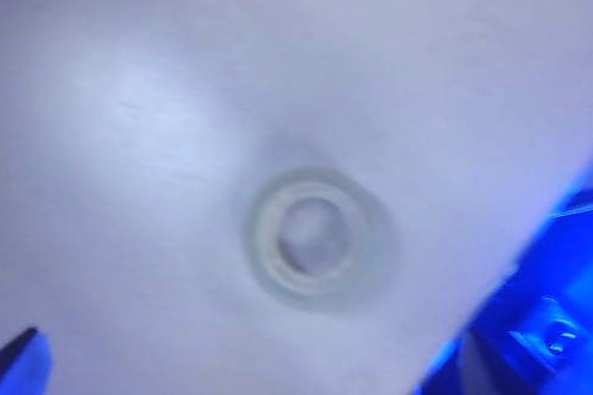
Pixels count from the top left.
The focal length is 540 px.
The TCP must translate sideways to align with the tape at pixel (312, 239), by 0.5 in to the right.
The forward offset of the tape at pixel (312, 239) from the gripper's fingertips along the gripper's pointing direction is 3.4 in.
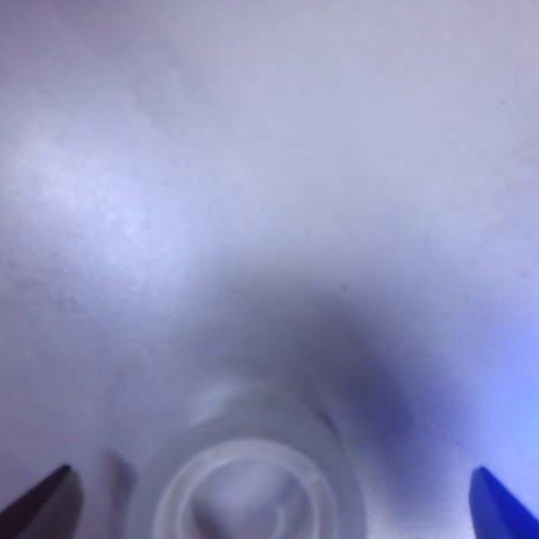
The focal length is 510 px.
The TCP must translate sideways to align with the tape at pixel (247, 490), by 0.3 in to the left.
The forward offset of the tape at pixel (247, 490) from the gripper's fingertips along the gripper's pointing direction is 0.5 in.
